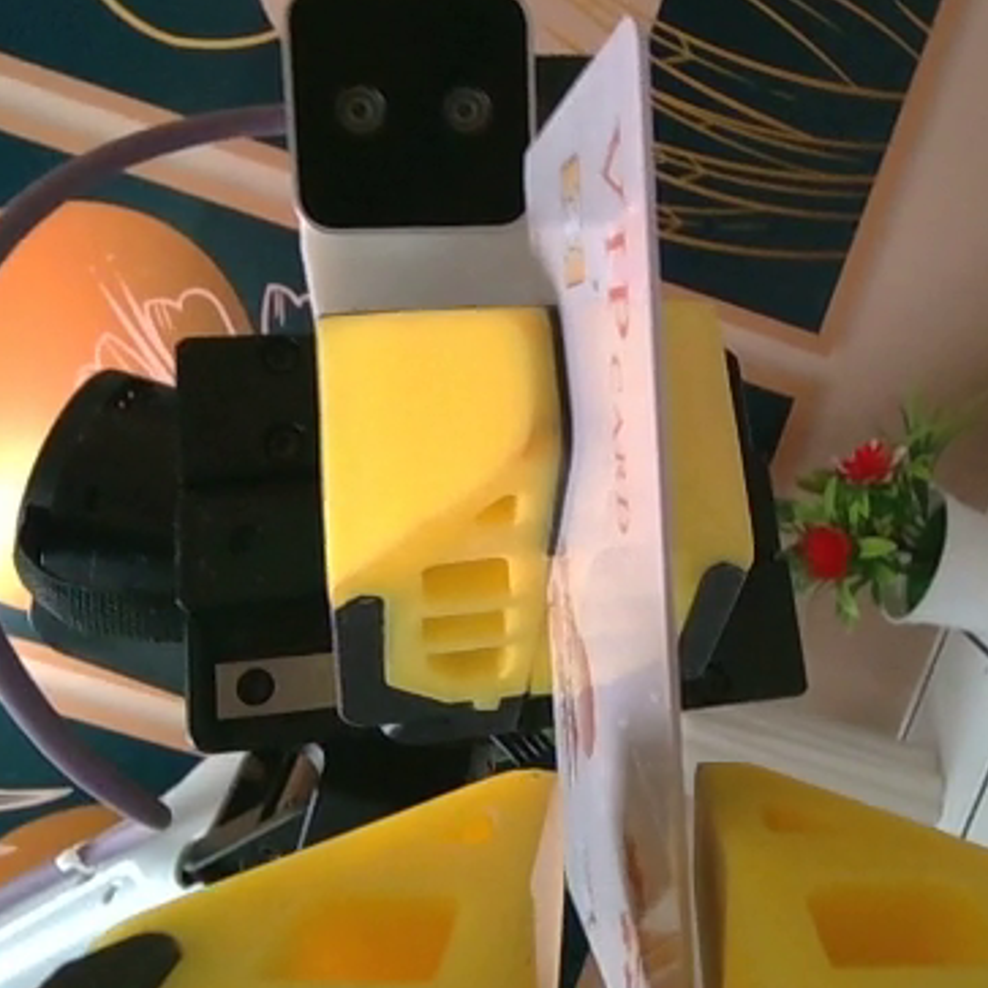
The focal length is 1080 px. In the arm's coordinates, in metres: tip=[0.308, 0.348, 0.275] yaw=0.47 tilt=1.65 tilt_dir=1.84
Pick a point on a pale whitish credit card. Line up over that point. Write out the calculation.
Pale whitish credit card: pixel (591, 684)
Where the gripper would land: (640, 825)
Gap right in the picture ≈ 0.005 m (measured parallel to the ground, though from here the point appears left of the landing spot)
Gap up in the picture ≈ 0.013 m
Picture right, in the arm's axes = (cos(yaw), sin(yaw)) = (cos(0.47), sin(0.47)) = (0.892, 0.453)
Picture up, in the arm's axes = (-sin(yaw), cos(yaw)) = (-0.453, 0.892)
Move = gap right × picture right + gap up × picture up = 0.005 × (0.892, 0.453) + 0.013 × (-0.453, 0.892) = (-0.001, 0.014) m
Target = tip + move = (0.308, 0.348) + (-0.001, 0.014) = (0.307, 0.362) m
Length of the move = √((-0.001)² + 0.014²) = 0.014 m
Lined up before the move (within 0.02 m)? 0.014 < 0.02, so yes
